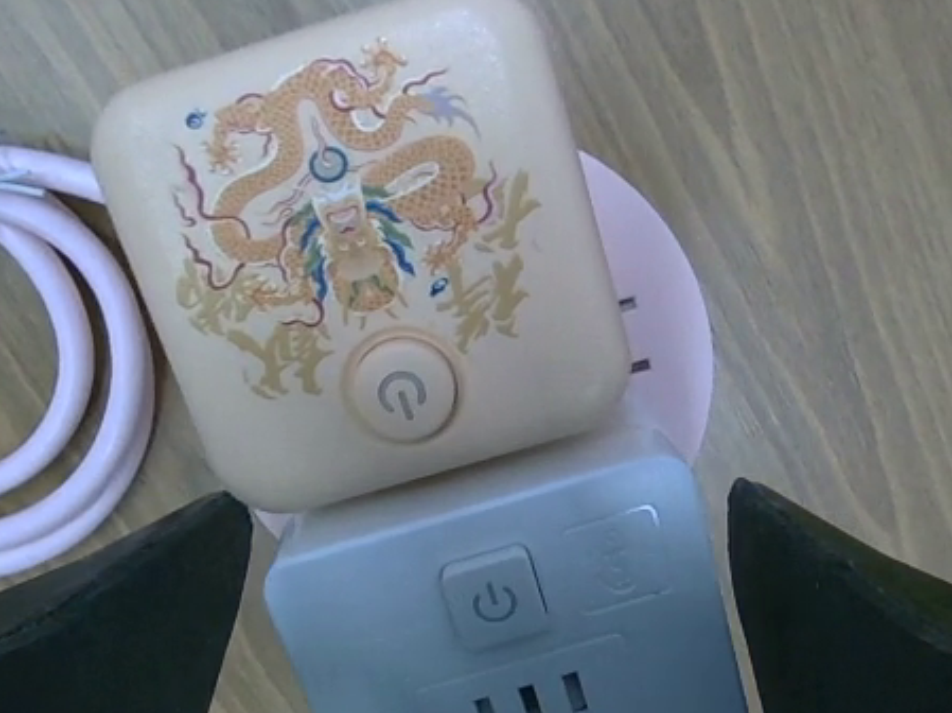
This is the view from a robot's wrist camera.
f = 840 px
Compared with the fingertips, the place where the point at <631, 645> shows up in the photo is lower.
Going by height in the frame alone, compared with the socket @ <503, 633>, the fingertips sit higher.
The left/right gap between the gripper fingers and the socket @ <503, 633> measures 3 mm to the right.
